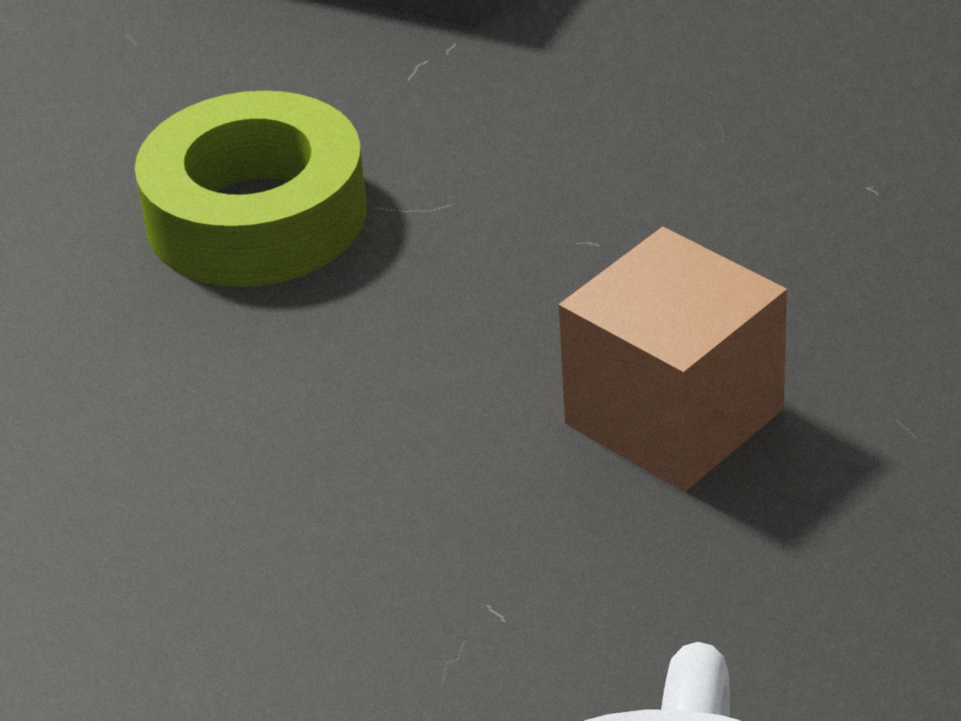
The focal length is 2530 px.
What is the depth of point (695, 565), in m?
0.541
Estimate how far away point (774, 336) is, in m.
0.558
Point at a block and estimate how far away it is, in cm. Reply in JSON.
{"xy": [673, 356], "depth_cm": 53.8}
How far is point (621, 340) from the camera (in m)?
0.544
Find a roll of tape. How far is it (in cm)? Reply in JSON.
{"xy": [256, 223], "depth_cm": 60.9}
